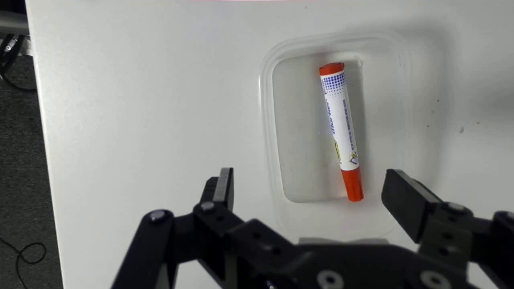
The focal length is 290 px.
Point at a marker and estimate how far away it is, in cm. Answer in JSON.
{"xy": [342, 130], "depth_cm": 25.8}
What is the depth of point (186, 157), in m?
0.278
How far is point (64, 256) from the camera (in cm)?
30.7
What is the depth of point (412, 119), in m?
0.278
